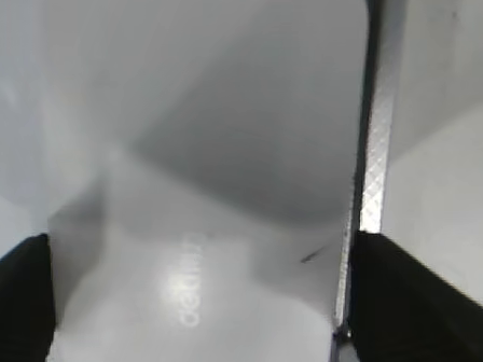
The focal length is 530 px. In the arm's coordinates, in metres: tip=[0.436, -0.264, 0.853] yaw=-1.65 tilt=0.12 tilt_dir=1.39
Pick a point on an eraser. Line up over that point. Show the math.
Eraser: at (203, 112)
Going straight down, the gripper lands at: (200, 267)
Gap right in the picture ≈ 0.002 m
Gap up in the picture ≈ 0.040 m
Picture right, in the arm's axes = (cos(yaw), sin(yaw)) = (cos(-1.65), sin(-1.65)) = (-0.079, -0.997)
Picture up, in the arm's axes = (-sin(yaw), cos(yaw)) = (0.997, -0.079)
Move = gap right × picture right + gap up × picture up = 0.002 × (-0.079, -0.997) + 0.040 × (0.997, -0.079) = (0.040, -0.005) m
New position = tip + move = (0.436, -0.264) + (0.040, -0.005) = (0.476, -0.269) m
Distance to move = √(0.040² + (-0.005)²) = 0.040 m
Lined up to begin with (within 0.02 m)? 0.040 ≥ 0.02, so no
